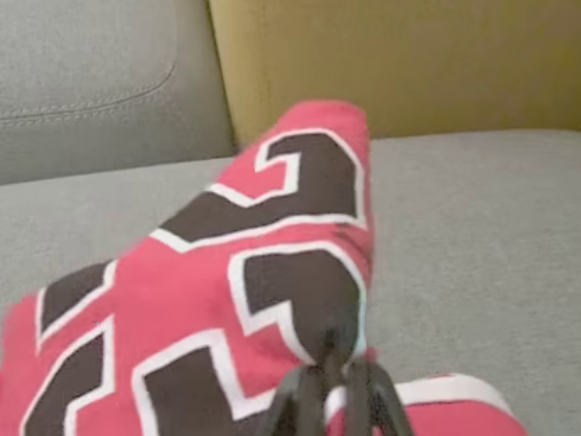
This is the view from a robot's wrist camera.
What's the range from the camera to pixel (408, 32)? ~47.7 centimetres
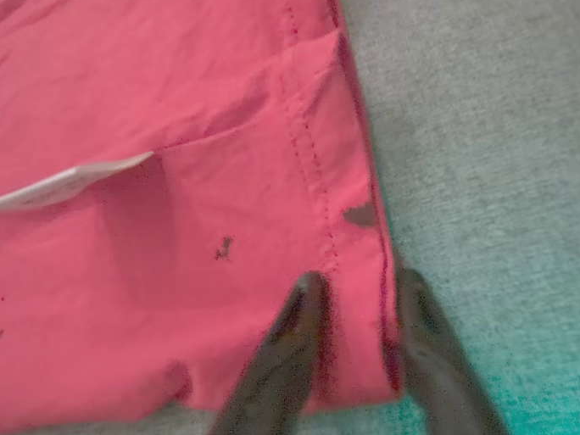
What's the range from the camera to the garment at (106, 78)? ~16.3 centimetres
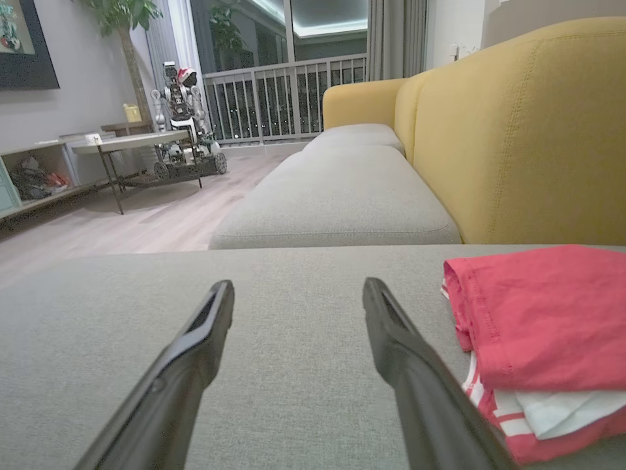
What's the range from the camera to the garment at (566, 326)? ~22.3 centimetres
